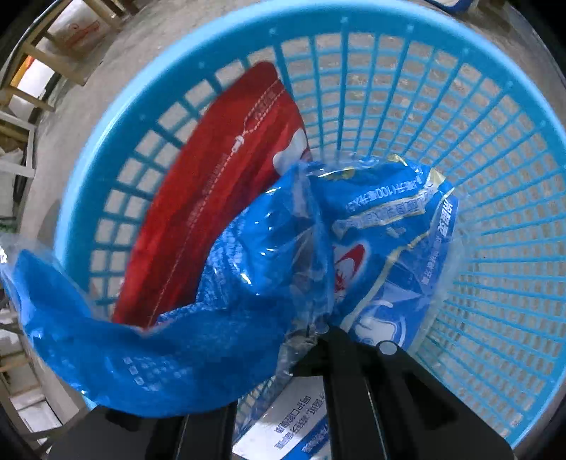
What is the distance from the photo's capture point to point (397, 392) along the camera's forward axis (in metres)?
0.046

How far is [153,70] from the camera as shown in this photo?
0.035 meters

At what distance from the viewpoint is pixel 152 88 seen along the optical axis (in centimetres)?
3.7

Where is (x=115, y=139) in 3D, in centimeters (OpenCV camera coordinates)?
(-4.0, -2.3, 3.8)

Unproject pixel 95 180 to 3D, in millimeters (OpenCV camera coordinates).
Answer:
(-47, -14, 40)

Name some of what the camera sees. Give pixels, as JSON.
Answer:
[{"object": "blue plastic basket", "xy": [495, 177]}, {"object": "crumpled blue plastic bag", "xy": [248, 283]}, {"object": "red packet", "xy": [219, 197]}]

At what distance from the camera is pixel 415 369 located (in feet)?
0.180

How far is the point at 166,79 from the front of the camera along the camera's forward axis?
3.8 cm

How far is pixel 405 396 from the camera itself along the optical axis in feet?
0.143

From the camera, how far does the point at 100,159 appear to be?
0.124ft

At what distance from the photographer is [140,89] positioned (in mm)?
35
